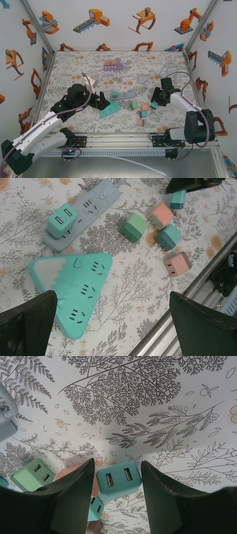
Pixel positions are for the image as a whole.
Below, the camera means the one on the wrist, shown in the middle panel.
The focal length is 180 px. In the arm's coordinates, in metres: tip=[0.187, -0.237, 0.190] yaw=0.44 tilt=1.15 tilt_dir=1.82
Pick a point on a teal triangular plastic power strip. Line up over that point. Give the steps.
Teal triangular plastic power strip: at (77, 292)
Going straight down, the gripper lands at: (77, 304)
Offset right in the image ≈ -0.002 m
Offset up in the image ≈ 0.019 m
Image right, in the arm's axes = (cos(yaw), sin(yaw)) = (cos(0.44), sin(0.44)) = (0.905, 0.426)
Image up, in the arm's axes = (-sin(yaw), cos(yaw)) = (-0.426, 0.905)
Move = offset right * image right + offset up * image up = -0.002 * (0.905, 0.426) + 0.019 * (-0.426, 0.905) = (-0.010, 0.016) m
Goal = tip + move = (0.187, -0.237) + (-0.010, 0.016) = (0.177, -0.221) m
Length of the move = sqrt((-0.010)^2 + 0.016^2) = 0.019 m
Already lined up (within 0.02 m)? 0.019 < 0.02, so yes
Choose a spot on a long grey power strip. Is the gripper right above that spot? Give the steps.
Long grey power strip: at (96, 200)
Going straight down, the gripper lands at: (77, 304)
Offset right in the image ≈ 0.025 m
Offset up in the image ≈ 0.187 m
Image right, in the arm's axes = (cos(yaw), sin(yaw)) = (cos(0.44), sin(0.44)) = (0.905, 0.426)
Image up, in the arm's axes = (-sin(yaw), cos(yaw)) = (-0.426, 0.905)
Move = offset right * image right + offset up * image up = 0.025 * (0.905, 0.426) + 0.187 * (-0.426, 0.905) = (-0.057, 0.180) m
Goal = tip + move = (0.187, -0.237) + (-0.057, 0.180) = (0.130, -0.057) m
Length of the move = sqrt((-0.057)^2 + 0.180^2) = 0.189 m
Lined up (within 0.02 m)? 0.189 >= 0.02, so no
